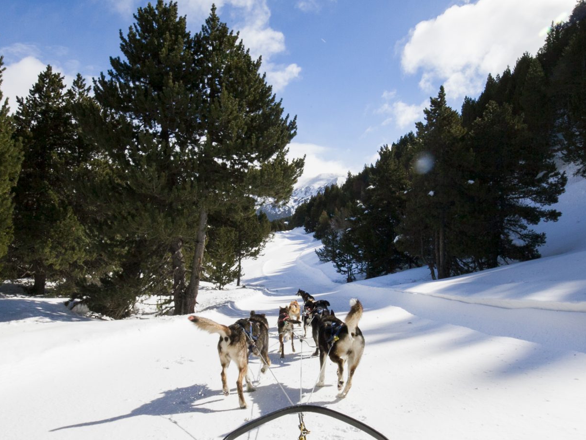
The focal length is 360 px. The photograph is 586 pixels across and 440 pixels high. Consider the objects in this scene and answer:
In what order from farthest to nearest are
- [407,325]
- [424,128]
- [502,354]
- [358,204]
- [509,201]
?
[358,204] > [424,128] > [509,201] > [407,325] > [502,354]

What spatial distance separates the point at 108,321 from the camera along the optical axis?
10.0 metres

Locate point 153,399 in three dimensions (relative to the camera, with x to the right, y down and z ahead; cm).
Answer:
(-193, 250, 481)

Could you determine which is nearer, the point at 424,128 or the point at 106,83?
the point at 106,83

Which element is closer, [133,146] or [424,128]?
[133,146]

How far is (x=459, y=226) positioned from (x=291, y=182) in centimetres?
949

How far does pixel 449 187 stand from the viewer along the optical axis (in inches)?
721

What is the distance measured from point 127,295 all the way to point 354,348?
37.0 ft

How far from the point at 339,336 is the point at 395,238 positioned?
23.9m

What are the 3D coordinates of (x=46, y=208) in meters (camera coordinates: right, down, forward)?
(-9.76, -0.42, 14.01)

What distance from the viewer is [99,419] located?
165 inches

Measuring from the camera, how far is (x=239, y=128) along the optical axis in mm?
12299

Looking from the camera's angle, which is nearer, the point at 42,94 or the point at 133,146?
the point at 133,146

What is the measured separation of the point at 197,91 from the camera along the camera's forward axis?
475 inches

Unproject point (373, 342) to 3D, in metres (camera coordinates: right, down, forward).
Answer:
(1.81, 2.77, 7.95)

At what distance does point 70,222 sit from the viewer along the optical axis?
13.5 metres

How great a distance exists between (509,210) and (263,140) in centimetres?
1241

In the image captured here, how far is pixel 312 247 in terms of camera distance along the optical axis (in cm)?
6615

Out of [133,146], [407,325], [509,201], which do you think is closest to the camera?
[407,325]

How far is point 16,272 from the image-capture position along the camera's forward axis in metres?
15.9

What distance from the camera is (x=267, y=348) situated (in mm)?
6187

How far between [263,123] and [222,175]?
2591mm

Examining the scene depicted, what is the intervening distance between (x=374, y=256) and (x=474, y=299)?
20271 millimetres
